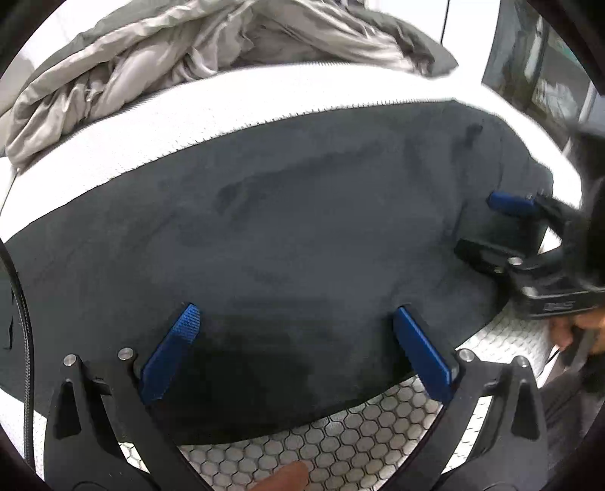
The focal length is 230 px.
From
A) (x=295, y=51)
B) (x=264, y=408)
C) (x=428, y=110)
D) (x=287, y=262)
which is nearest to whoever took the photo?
(x=264, y=408)

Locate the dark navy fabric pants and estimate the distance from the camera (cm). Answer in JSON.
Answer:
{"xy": [302, 234], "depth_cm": 16.4}

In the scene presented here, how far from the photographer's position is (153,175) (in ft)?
0.66

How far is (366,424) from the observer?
0.335ft

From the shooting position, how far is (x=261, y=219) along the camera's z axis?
17.1cm

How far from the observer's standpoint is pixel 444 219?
0.565 feet

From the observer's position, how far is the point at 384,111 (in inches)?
10.48

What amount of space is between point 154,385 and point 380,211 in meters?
0.18

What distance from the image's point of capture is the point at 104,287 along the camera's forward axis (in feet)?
0.44

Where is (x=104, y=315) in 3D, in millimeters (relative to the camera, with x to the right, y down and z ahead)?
(-143, 55, 122)

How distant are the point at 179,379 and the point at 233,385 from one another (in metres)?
0.03

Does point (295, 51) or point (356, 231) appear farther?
point (295, 51)

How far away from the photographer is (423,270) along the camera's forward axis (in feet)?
0.49

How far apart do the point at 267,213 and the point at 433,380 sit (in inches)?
5.96

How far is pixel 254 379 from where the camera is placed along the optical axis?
113mm

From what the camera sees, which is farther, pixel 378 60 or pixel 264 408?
pixel 378 60

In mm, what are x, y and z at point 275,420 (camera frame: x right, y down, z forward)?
(-12, 100, 101)

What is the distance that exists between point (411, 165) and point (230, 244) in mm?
187
